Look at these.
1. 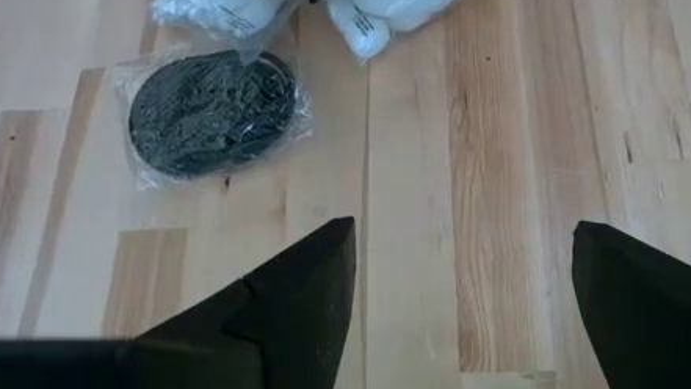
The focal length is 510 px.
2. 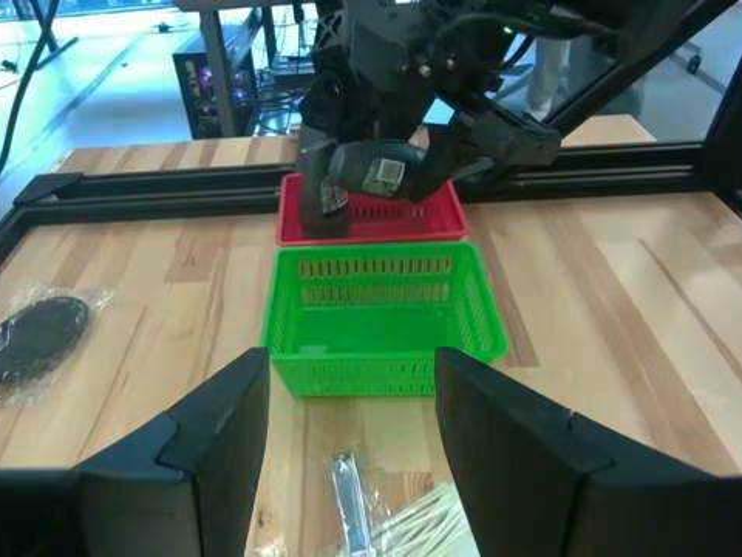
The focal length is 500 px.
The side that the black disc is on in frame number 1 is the left.
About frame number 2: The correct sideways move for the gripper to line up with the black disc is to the left.
